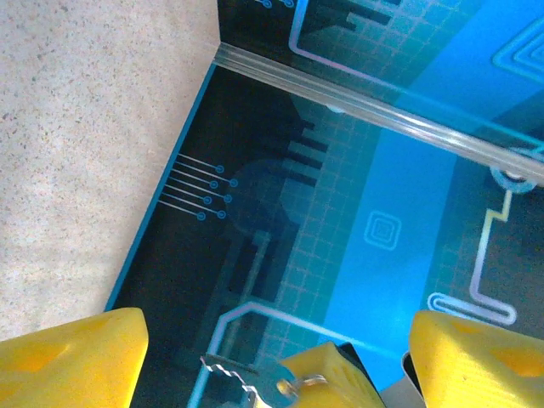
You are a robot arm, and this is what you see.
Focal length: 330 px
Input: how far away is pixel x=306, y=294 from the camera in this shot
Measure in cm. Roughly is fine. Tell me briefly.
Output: Approximately 69cm.
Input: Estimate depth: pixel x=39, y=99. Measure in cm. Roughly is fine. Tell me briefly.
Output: Close to 27cm.
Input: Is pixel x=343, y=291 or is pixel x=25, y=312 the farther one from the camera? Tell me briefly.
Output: My answer is pixel x=343, y=291.
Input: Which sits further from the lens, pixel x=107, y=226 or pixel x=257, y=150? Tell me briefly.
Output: Pixel x=257, y=150.
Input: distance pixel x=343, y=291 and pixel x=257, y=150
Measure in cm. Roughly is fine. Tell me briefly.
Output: About 36cm.
